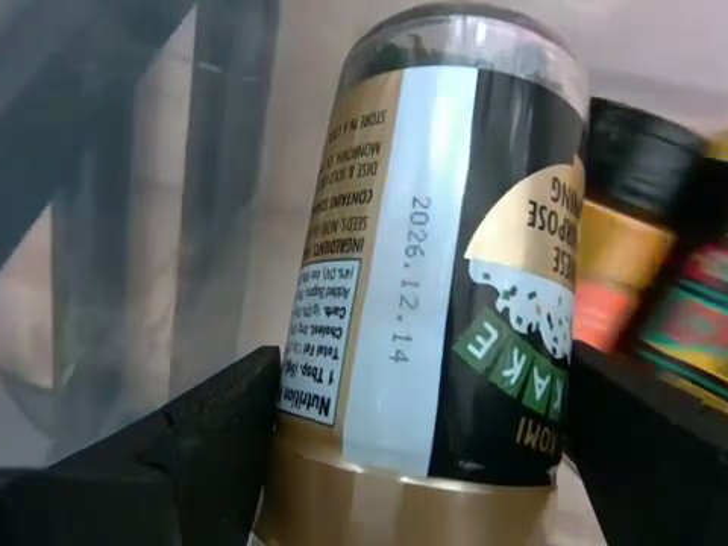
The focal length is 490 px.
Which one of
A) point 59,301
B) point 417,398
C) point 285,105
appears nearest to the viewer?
point 417,398

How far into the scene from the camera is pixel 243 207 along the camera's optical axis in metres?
0.200

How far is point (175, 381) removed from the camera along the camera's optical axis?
23.2cm

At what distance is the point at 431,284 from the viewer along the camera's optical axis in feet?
0.256

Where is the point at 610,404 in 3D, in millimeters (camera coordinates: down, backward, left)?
(21, -79, -40)

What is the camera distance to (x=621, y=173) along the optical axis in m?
0.128

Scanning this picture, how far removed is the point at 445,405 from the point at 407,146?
43mm

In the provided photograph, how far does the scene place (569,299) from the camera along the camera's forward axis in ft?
0.287

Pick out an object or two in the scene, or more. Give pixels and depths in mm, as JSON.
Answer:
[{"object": "dark green label", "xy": [516, 367], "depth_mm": 78}]

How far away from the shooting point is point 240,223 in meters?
0.202

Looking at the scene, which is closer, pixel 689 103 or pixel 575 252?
pixel 575 252

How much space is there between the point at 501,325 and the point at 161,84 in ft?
0.573

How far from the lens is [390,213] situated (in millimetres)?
82

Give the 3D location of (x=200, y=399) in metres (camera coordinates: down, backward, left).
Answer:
(0.020, -0.078, 0.026)

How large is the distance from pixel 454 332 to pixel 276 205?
13.5 cm

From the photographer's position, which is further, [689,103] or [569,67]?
[689,103]

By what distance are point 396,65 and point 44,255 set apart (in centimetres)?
21.0

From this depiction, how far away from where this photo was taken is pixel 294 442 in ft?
0.269
